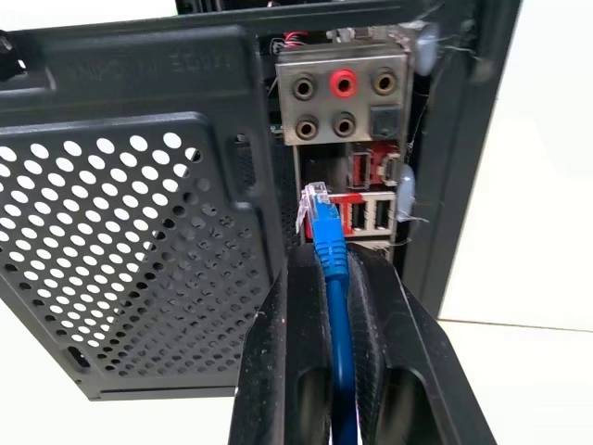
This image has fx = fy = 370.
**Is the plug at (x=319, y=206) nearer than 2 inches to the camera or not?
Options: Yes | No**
No

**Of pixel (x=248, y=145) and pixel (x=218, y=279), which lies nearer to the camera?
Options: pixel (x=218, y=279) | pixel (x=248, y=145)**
pixel (x=248, y=145)

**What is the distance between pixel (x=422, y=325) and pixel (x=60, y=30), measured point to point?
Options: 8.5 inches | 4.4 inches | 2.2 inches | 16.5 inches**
4.4 inches

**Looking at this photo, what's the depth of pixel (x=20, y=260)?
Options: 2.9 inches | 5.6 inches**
5.6 inches

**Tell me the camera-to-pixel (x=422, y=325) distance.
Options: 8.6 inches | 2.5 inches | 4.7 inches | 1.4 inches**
2.5 inches

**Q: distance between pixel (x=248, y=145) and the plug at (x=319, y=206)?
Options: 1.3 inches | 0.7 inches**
1.3 inches

